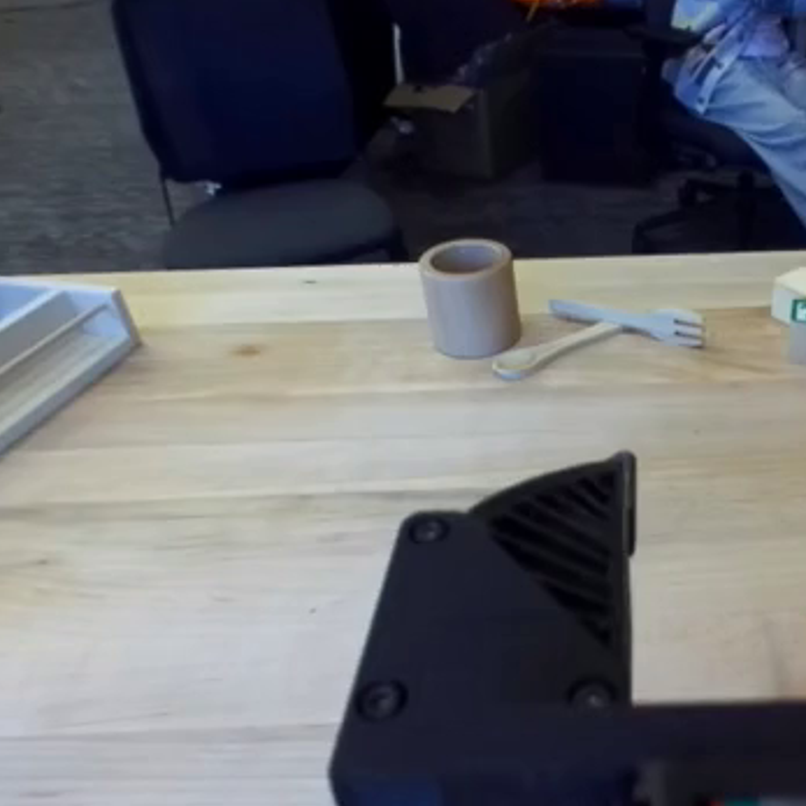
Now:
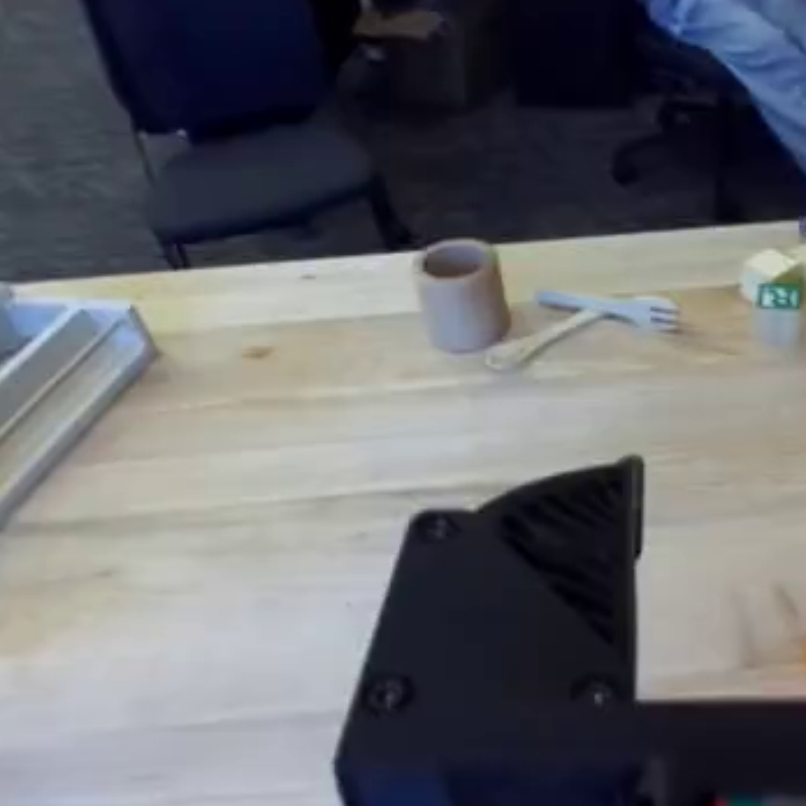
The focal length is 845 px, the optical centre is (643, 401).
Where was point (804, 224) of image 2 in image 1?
out of view
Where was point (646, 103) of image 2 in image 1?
[669, 181]
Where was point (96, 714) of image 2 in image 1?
[2, 720]
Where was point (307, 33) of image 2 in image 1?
[340, 91]
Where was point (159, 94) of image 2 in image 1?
[189, 141]
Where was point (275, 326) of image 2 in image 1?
[269, 325]
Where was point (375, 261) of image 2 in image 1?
[381, 270]
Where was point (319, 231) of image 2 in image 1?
hidden
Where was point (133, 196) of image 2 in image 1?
[155, 247]
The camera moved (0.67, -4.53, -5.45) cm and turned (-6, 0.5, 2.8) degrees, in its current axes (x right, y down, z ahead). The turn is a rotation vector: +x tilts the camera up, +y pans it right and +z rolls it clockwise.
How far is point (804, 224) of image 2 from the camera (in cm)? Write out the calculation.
Match in image 1: out of view, so can't triangulate
Estimated depth ≈ 64.7 cm
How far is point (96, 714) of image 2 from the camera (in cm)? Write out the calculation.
Match in image 1: (2, 720)
Lens distortion: small
With the camera's turn undone = (2, 720) rotated by (6, -0.5, -2.8) degrees = (27, 654)
Disparity in x = 27 - 96 = -69 px
Pixels from centre = 27 - 643 = -616 px
Depth = (focal length × move right - pixels from centre × move ahead) / disparity = (845 × 0.67 - (-616) × (-5.45)) / (-69) = (566.15 - 3357.2) / (-69) = -2791.05 / (-69) = 40.5 cm
